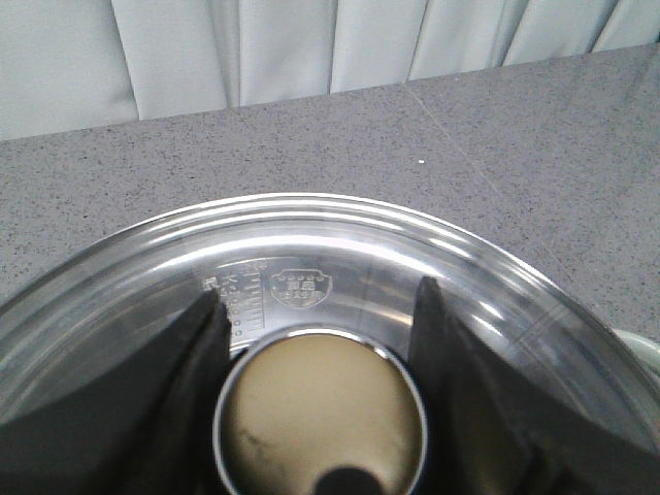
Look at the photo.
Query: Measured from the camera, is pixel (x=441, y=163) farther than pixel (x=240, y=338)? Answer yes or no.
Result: yes
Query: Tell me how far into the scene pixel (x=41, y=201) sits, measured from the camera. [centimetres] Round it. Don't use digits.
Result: thirty-nine centimetres
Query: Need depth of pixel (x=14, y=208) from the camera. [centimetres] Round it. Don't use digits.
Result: thirty-eight centimetres
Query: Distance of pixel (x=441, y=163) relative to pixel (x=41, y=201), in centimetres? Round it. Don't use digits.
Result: thirty-three centimetres
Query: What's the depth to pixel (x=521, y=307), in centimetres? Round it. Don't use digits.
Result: nineteen centimetres
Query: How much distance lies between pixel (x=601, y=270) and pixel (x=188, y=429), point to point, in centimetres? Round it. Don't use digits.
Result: thirty-eight centimetres
